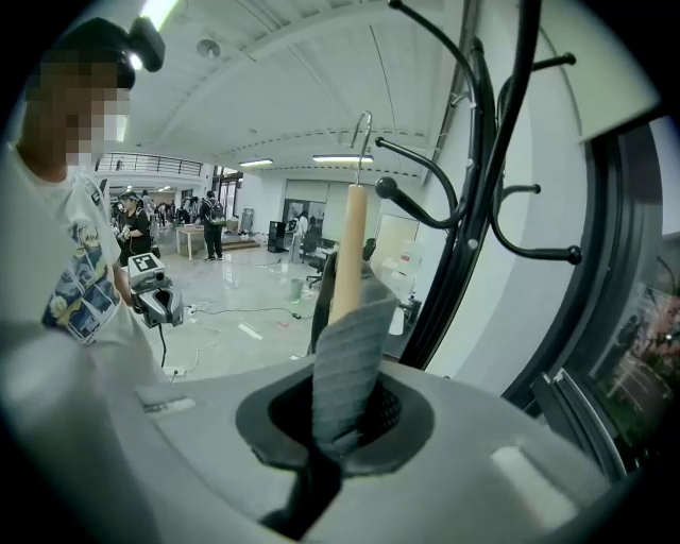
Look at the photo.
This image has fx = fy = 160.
The surface at 422,250 sits 1.87 meters from the camera.
From the viewpoint of this photo, the surface at 403,328 is 1.01 meters away.
When the surface at 259,134 and the surface at 205,326 are compared by camera distance, the farther is the surface at 259,134.
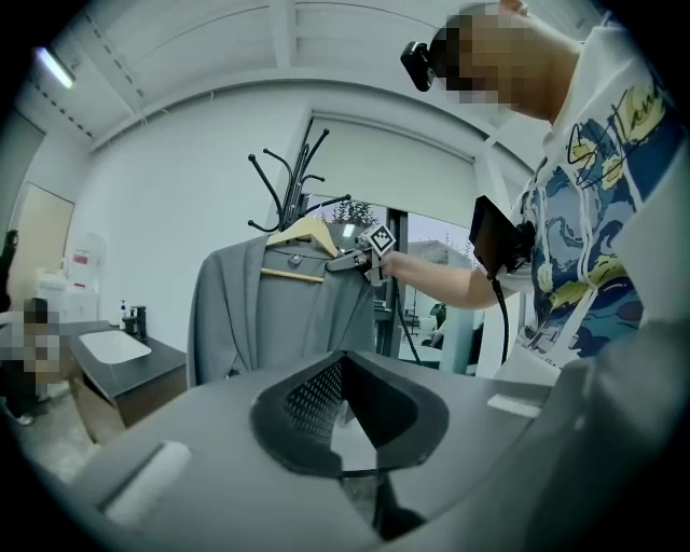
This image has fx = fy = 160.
The rack at 293,187 sits 0.52 meters from the camera.
From the viewpoint of this photo, the surface at 198,264 is 0.67 meters away.
When the surface at 251,234 and the surface at 445,242 are compared by camera distance, the farther is the surface at 445,242.
